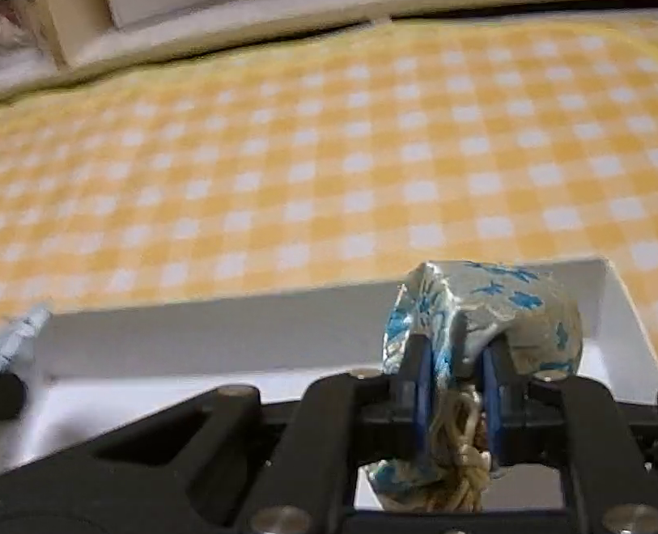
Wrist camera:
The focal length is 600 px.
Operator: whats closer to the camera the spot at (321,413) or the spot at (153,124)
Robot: The spot at (321,413).
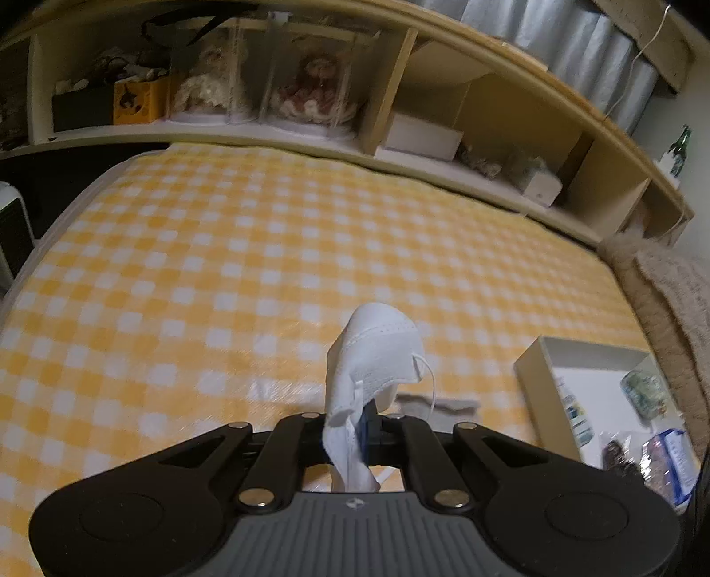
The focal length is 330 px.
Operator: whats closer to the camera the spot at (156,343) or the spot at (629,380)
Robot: The spot at (156,343).
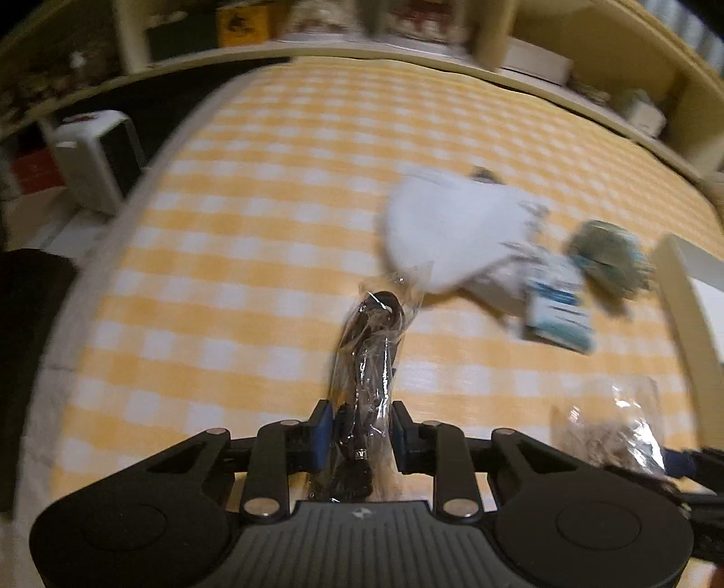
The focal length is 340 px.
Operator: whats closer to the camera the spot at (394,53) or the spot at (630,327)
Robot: The spot at (630,327).
